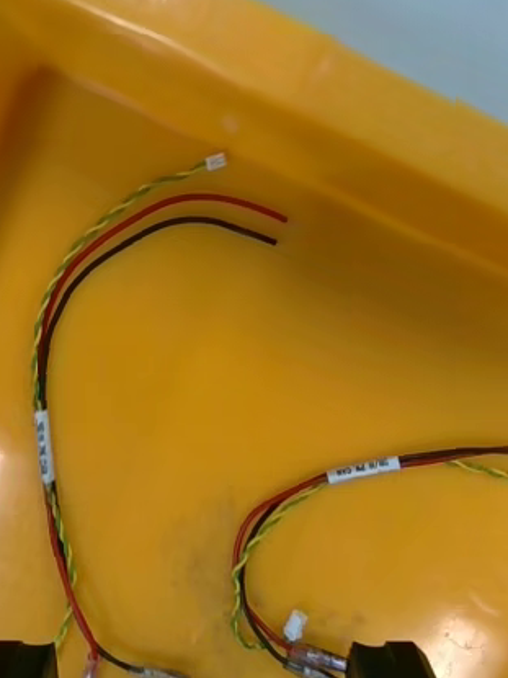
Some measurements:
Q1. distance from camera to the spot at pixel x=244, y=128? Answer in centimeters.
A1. That's 17.6 cm.

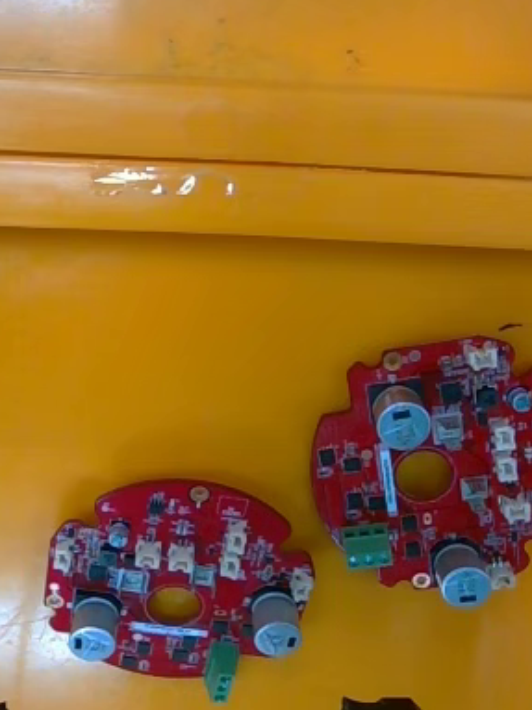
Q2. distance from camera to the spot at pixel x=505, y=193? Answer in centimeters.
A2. That's 16.7 cm.

